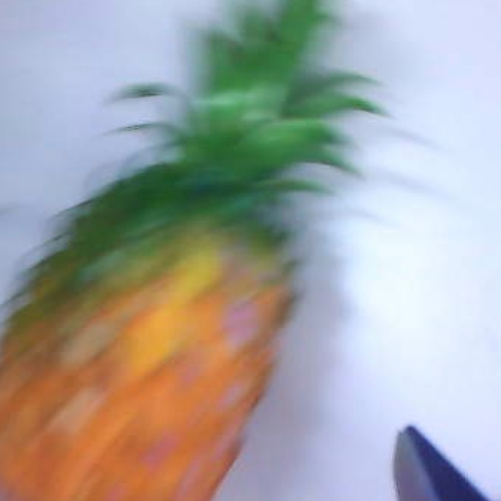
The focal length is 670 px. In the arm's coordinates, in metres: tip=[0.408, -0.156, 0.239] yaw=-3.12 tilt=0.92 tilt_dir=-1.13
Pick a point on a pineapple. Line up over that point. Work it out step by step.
Pineapple: at (121, 388)
Where the gripper would land: (417, 403)
Gap right in the picture ≈ -0.074 m
Gap up in the picture ≈ 0.004 m
Picture right, in the arm's axes = (cos(yaw), sin(yaw)) = (cos(-3.12), sin(-3.12)) = (-1.000, -0.022)
Picture up, in the arm's axes = (-sin(yaw), cos(yaw)) = (0.022, -1.000)
Move = gap right · picture right + gap up · picture up = -0.074 · (-1.000, -0.022) + 0.004 · (0.022, -1.000) = (0.074, -0.002) m
New position = tip + move = (0.408, -0.156) + (0.074, -0.002) = (0.482, -0.158) m
Length of the move = √(0.074² + (-0.002)²) = 0.074 m
Lined up before the move (within 0.02 m)? 0.074 ≥ 0.02, so no
